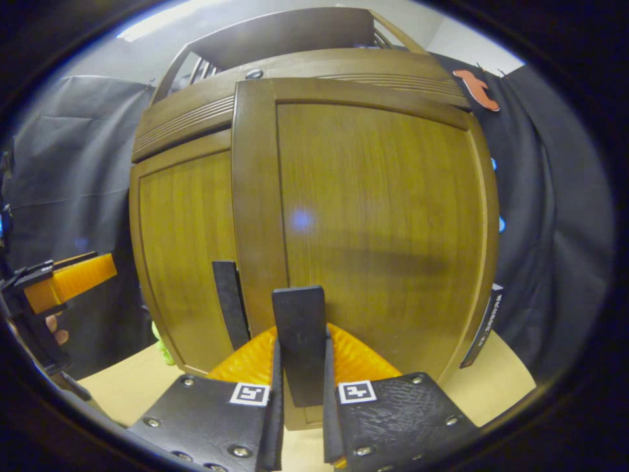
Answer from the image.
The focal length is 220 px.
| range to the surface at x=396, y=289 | 15.1 cm |
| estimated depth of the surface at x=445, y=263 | 15.1 cm |
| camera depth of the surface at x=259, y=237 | 13.5 cm |
